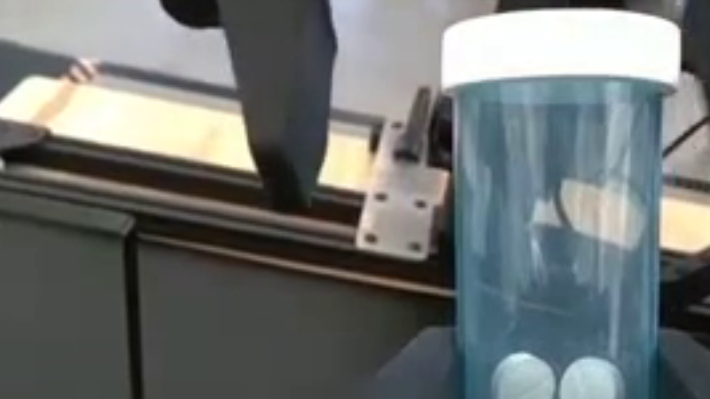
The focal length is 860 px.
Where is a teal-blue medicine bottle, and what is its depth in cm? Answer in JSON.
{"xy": [557, 355], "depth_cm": 9.2}
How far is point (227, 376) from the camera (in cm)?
50.2
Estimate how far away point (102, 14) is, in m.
2.794
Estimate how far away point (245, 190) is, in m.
0.633
